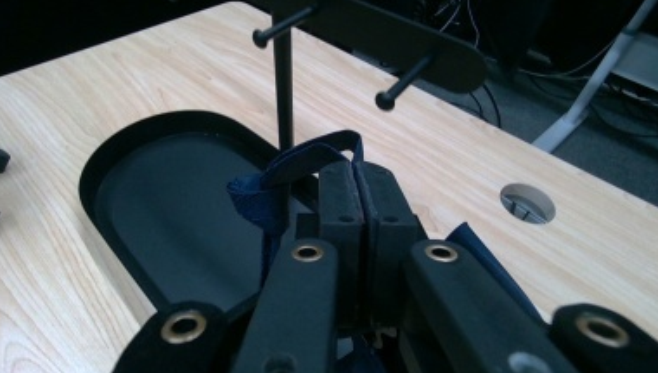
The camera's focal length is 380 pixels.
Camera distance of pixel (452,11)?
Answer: Around 168.8 centimeters.
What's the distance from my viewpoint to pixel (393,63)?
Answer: Around 18.1 centimeters.
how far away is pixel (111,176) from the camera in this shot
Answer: Around 34.6 centimeters.
